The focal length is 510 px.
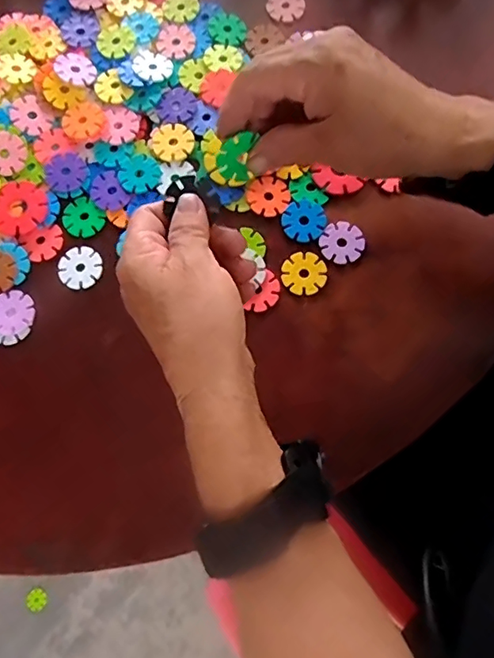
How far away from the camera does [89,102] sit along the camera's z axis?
0.40 meters

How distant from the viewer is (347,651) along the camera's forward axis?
8.91 inches

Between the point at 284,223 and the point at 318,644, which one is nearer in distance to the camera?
the point at 318,644

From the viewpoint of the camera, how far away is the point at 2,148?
38.3 centimetres

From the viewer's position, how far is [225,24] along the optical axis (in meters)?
0.42

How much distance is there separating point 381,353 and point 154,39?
0.31 metres

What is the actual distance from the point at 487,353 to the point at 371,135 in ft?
0.56

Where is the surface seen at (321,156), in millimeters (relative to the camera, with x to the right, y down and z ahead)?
(39, -90, 266)

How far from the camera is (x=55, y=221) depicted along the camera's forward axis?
0.38 m

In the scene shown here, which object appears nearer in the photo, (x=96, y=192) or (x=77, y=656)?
(x=96, y=192)

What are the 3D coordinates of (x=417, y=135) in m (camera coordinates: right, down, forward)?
(0.083, -0.094, 0.248)

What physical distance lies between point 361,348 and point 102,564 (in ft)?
0.71

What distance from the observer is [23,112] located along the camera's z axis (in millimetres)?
391

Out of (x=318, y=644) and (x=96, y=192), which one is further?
(x=96, y=192)

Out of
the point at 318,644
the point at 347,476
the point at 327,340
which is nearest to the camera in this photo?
the point at 318,644

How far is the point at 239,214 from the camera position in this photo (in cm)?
37.8

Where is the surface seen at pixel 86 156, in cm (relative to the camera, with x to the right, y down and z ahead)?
(-12.3, -13.2, 39.2)

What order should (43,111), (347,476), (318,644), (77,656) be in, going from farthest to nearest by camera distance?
(77,656), (43,111), (347,476), (318,644)

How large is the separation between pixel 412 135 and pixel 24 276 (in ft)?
0.90

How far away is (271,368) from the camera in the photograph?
35.5 cm

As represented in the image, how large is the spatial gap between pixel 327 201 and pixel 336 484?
0.20 metres

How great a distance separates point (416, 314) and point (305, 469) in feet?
0.49

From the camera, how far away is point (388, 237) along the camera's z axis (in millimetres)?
367
